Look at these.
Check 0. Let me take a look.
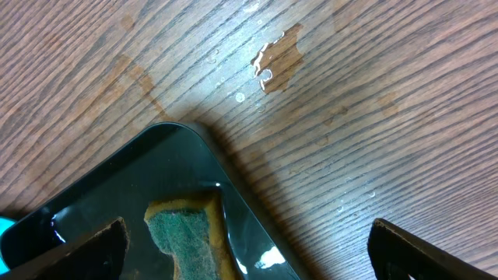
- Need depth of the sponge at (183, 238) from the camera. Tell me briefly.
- The depth is 179 mm.
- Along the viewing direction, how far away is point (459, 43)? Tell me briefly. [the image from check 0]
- Somewhere near 153 mm.
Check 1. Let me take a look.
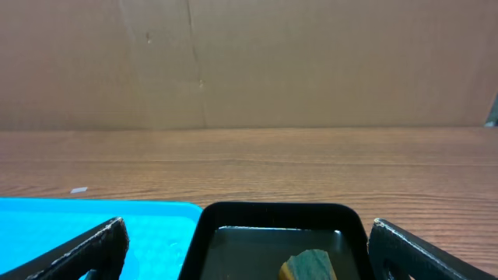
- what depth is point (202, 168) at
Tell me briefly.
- Approximately 486 mm.
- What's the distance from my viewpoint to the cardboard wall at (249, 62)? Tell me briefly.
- Its depth is about 570 mm.
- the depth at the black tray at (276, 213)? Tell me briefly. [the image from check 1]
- 325 mm, roughly.
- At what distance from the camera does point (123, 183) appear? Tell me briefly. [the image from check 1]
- Approximately 455 mm.
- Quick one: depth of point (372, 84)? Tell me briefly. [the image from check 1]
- That's 569 mm.
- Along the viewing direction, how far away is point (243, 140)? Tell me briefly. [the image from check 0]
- Roughly 184 mm.
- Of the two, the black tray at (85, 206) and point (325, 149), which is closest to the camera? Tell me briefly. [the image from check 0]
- The nearer one is point (325, 149).
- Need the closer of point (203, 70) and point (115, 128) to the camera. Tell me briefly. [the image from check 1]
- That would be point (203, 70).
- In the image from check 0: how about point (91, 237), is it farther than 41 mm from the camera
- yes
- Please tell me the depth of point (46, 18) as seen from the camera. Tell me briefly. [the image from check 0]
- The camera is 178 mm from point (46, 18).
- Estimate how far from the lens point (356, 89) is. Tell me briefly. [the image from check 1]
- Roughly 578 mm.
